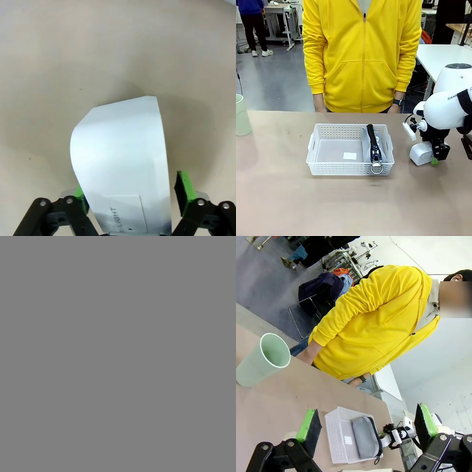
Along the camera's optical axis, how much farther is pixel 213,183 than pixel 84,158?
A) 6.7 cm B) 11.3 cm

A)

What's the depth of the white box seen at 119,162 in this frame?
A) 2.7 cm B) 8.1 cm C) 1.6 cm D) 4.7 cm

B)

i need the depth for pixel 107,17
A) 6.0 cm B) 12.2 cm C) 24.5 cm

B)

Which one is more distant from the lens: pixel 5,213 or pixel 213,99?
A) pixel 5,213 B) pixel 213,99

A)

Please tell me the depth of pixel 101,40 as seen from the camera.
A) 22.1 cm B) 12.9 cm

B)

